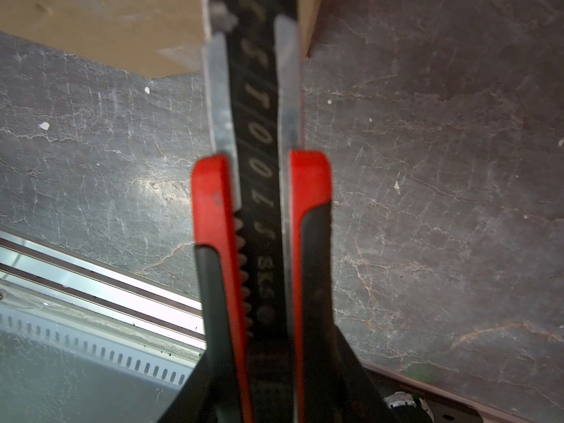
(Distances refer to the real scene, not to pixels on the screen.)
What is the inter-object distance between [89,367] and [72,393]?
0.05 meters

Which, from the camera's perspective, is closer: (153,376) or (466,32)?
(466,32)

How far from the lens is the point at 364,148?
0.699ft

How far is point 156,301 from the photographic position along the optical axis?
0.26 m

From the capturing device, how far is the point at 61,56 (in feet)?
0.62

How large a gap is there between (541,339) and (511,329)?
3.7 cm

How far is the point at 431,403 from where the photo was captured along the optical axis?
0.31m

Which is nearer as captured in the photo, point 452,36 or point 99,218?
point 452,36

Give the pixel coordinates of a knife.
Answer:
(261,183)

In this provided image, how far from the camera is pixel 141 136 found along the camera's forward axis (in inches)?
8.20

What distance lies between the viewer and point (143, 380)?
296 mm

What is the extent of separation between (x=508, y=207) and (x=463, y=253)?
55mm

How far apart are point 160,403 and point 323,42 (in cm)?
42.3

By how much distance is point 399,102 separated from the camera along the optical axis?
201 mm

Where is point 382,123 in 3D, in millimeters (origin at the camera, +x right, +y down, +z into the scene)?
(86, -71, 206)

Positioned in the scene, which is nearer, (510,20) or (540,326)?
(510,20)

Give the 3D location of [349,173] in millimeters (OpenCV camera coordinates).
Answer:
(62, -33, 220)

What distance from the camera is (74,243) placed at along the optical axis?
24.1 cm
